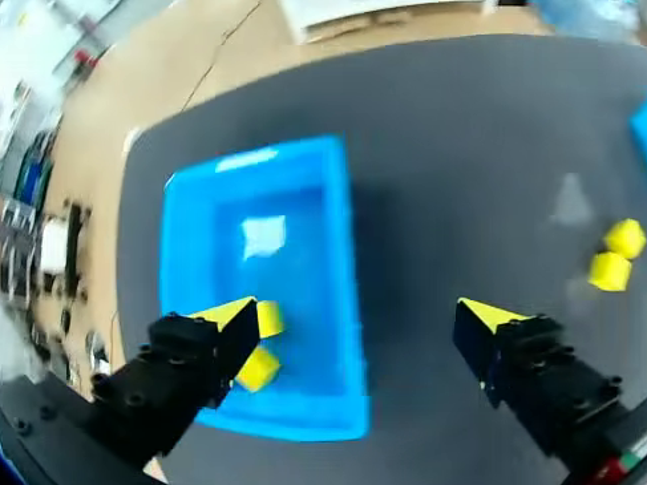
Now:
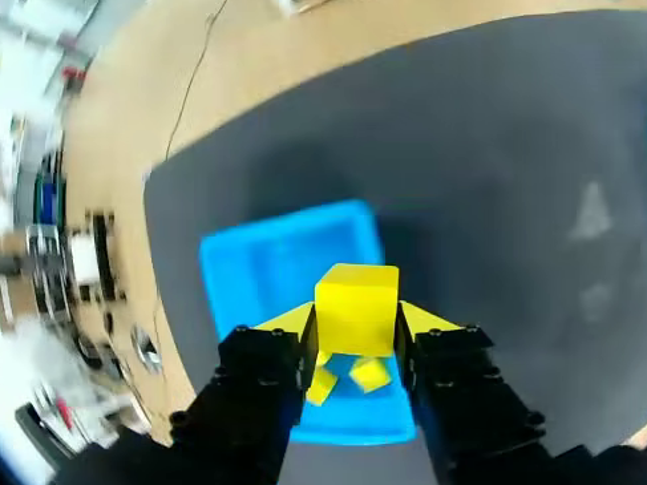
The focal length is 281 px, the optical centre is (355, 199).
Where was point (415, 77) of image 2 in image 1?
[404, 71]
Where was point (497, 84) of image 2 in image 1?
[480, 83]
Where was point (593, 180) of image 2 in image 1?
[571, 171]
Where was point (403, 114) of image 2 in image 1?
[389, 98]
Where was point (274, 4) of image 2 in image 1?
[289, 29]
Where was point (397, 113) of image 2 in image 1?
[384, 97]
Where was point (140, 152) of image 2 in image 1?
hidden
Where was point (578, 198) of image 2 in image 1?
[558, 190]
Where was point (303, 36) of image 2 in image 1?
hidden
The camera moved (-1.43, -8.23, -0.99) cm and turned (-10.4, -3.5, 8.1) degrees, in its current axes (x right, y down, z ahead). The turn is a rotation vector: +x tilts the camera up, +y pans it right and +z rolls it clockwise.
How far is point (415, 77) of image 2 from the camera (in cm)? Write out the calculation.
Match in image 1: (404, 71)
Lens distortion: too large to triangulate
Estimated depth: about 28.2 cm
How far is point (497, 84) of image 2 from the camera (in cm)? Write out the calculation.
Match in image 1: (480, 83)
Lens distortion: too large to triangulate
Estimated depth: about 26.1 cm
